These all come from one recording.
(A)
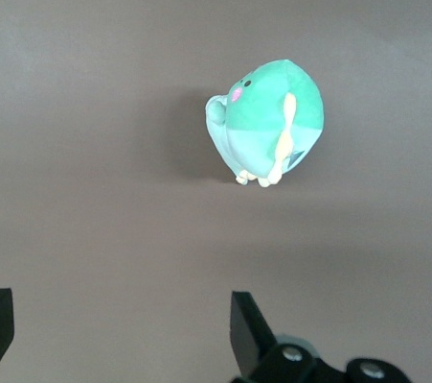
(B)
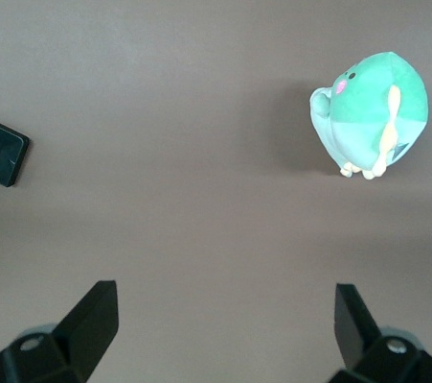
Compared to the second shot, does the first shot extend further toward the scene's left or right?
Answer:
right
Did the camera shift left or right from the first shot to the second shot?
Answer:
left
